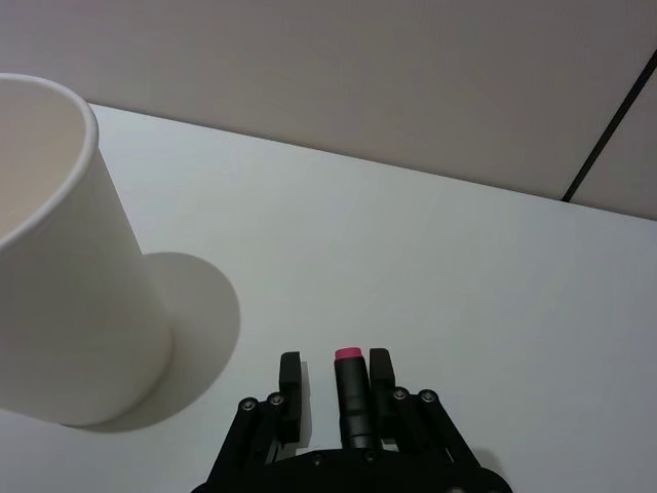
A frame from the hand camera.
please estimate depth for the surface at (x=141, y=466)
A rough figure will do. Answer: ~0.16 m
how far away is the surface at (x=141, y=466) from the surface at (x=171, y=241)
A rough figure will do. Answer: ~0.12 m
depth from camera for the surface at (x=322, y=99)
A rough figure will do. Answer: ~0.26 m
